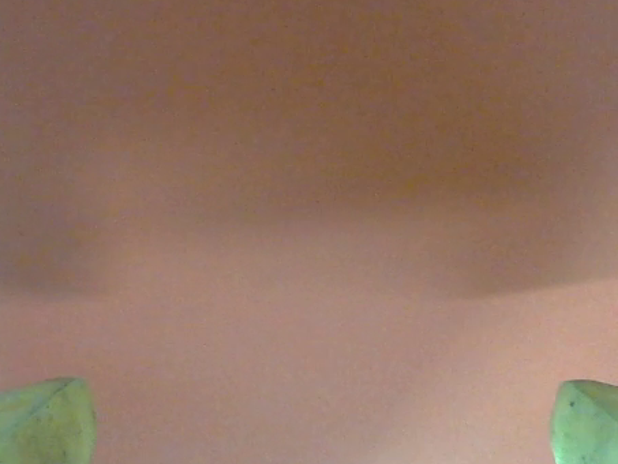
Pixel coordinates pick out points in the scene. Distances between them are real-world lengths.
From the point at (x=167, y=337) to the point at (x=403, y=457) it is 66 millimetres.
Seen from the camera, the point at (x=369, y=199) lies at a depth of 102 millimetres.
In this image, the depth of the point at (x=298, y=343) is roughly 119 millimetres.
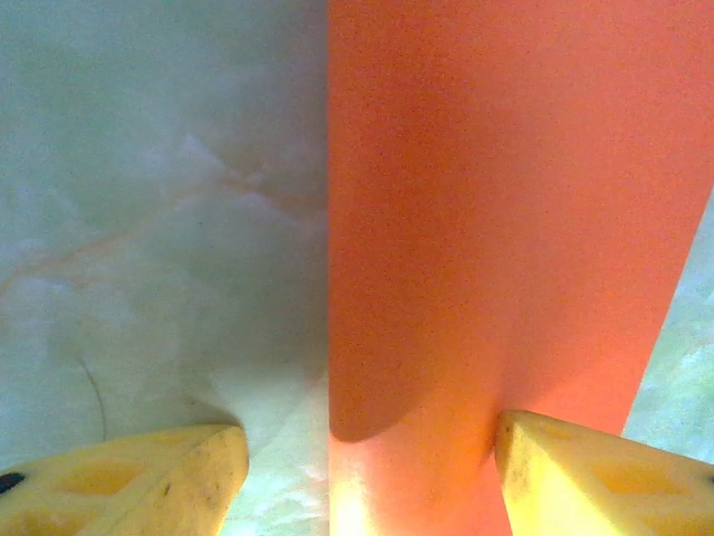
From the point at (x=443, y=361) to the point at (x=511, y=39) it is 58 millimetres.
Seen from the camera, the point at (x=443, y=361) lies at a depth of 88 millimetres.
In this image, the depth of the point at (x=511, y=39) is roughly 67 millimetres.
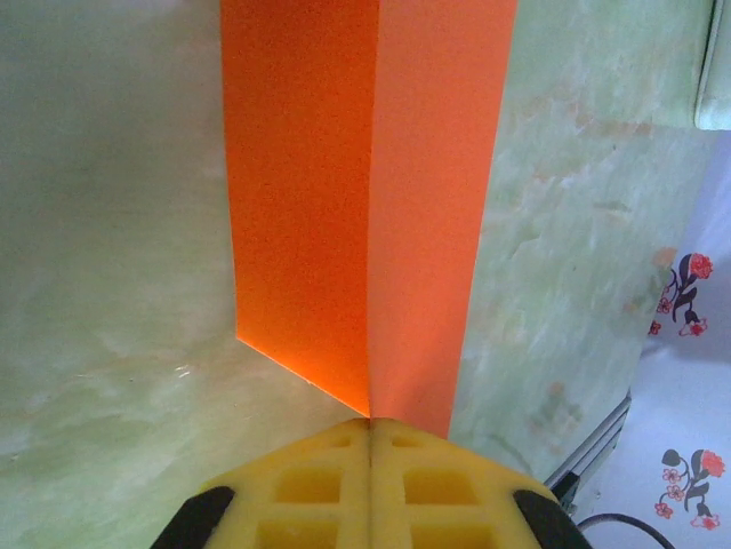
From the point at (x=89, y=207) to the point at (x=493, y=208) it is 139 millimetres.
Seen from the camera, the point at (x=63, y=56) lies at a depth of 67 millimetres.
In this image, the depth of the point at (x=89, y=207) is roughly 75 millimetres.
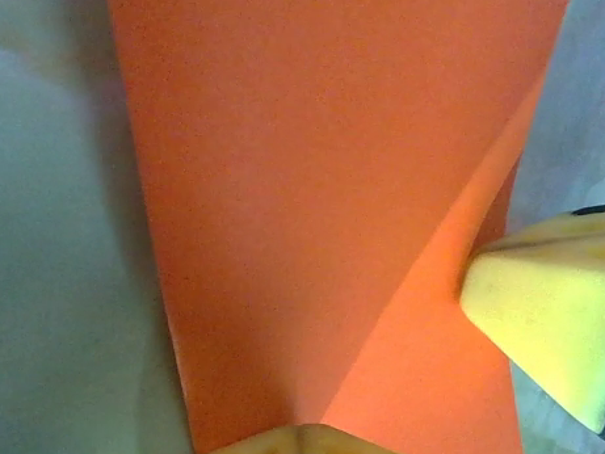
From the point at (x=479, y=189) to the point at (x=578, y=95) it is 59 millimetres.
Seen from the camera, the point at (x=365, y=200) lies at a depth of 91 millimetres.
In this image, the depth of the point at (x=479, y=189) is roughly 120 millimetres.
